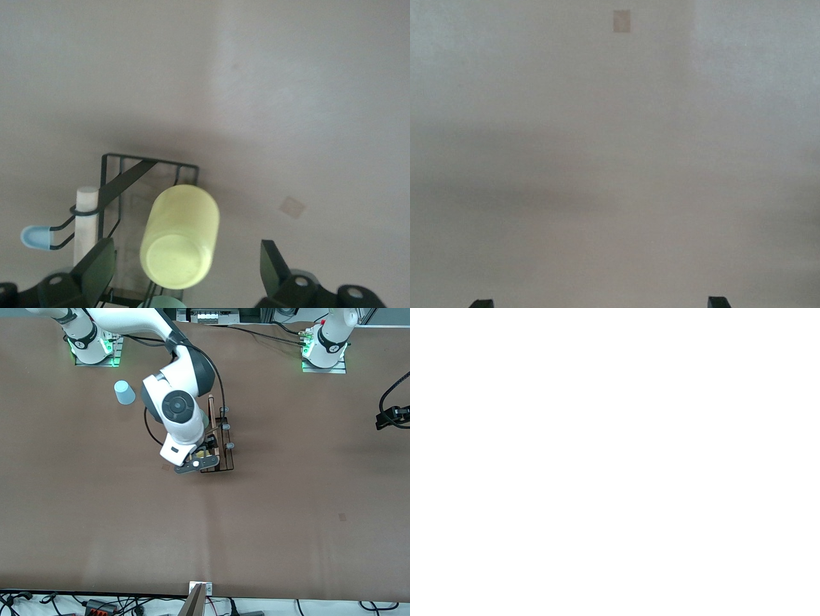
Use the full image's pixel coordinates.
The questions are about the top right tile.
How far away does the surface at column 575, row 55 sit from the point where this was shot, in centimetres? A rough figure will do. ~52 cm
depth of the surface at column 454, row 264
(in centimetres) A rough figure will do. ~59 cm
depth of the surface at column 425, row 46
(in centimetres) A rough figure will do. ~53 cm
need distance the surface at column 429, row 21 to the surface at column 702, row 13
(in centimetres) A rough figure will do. ~38 cm
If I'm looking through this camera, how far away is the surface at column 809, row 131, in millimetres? ~523 mm
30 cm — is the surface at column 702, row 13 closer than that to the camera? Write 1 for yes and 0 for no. 0
